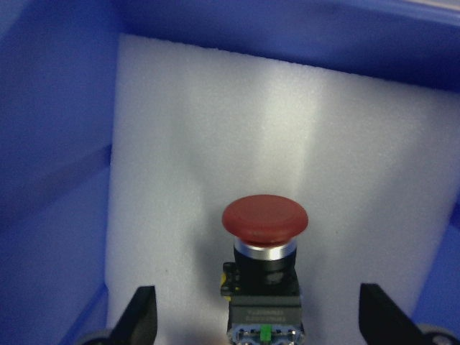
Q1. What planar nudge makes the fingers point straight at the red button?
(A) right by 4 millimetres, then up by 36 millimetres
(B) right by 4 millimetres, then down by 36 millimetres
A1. (A) right by 4 millimetres, then up by 36 millimetres

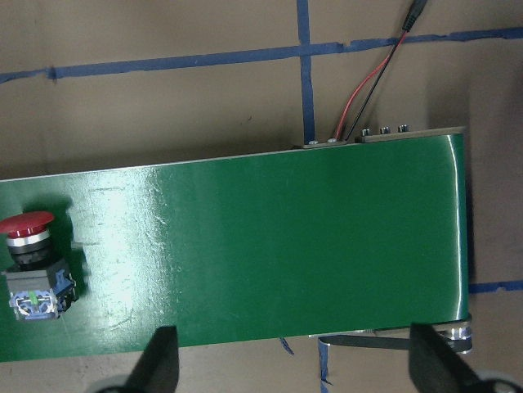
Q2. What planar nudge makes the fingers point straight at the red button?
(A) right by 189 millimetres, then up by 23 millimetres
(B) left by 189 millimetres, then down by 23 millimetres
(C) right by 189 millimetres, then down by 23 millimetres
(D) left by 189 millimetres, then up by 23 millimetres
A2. (D) left by 189 millimetres, then up by 23 millimetres

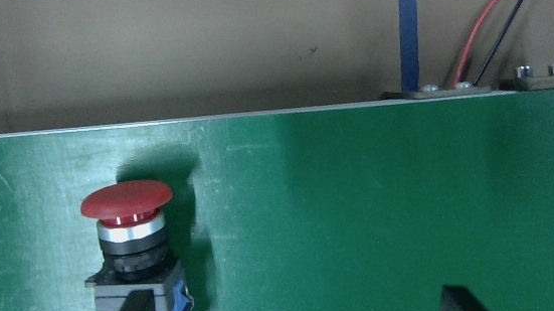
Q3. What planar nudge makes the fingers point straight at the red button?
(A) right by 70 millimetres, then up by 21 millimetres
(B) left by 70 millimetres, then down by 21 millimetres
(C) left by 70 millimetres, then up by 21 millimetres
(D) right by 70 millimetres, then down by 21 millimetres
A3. (C) left by 70 millimetres, then up by 21 millimetres

